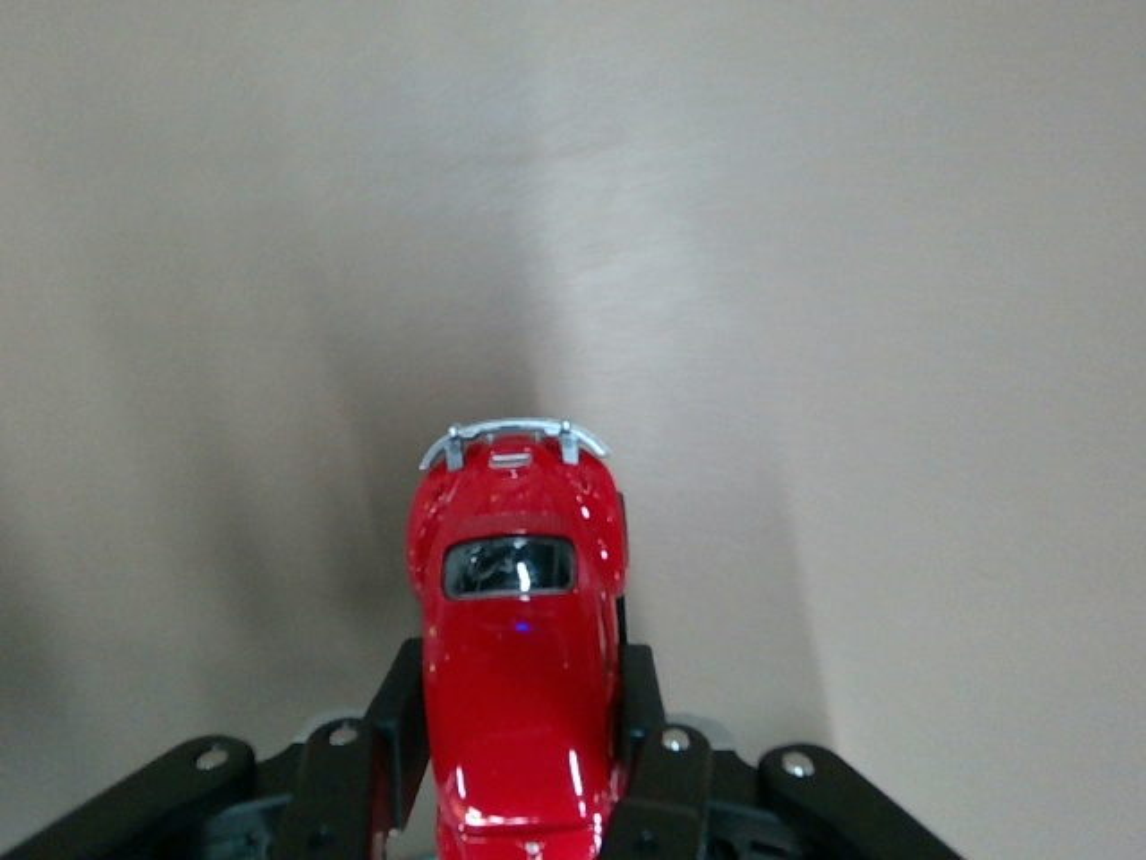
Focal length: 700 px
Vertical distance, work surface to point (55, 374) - 0.0 cm
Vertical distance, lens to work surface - 20.3 cm
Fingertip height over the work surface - 5.0 cm
